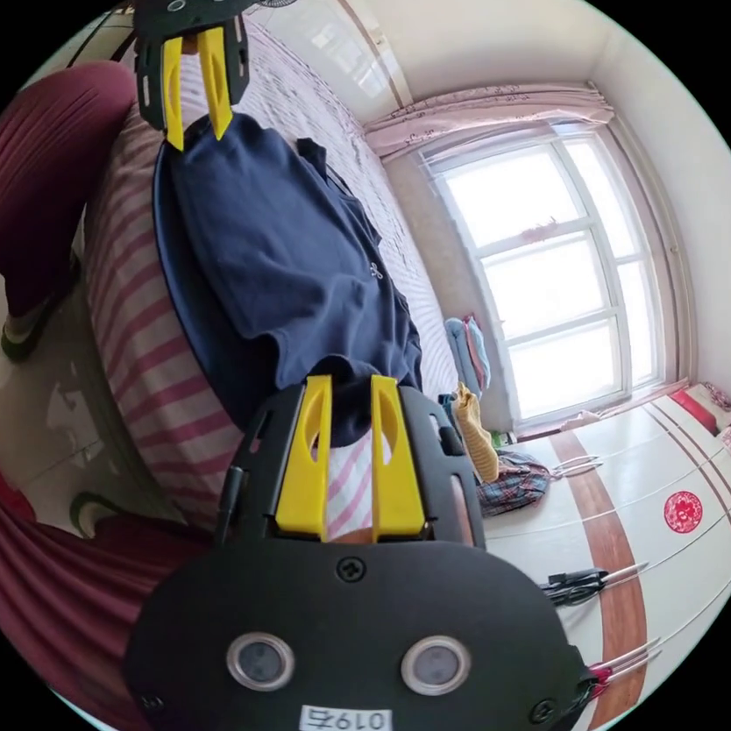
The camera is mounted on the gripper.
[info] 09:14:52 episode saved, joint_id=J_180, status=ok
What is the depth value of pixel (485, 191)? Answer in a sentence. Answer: It's 1.836 m away.
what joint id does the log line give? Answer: the log line gives the joint id as J_180.
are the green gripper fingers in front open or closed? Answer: they're yellow, not green, and they're open
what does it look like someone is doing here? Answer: someone seems to be using two grippers to fold or straighten a dark blue garment on a bed.
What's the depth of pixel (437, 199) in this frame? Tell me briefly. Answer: Roughly 1.761 m.
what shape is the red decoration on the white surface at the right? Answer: round, like a circle
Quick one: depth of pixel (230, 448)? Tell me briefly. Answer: Looks like 0.183 m.
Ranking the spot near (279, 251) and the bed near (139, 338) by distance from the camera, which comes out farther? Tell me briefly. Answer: The spot near (279, 251).
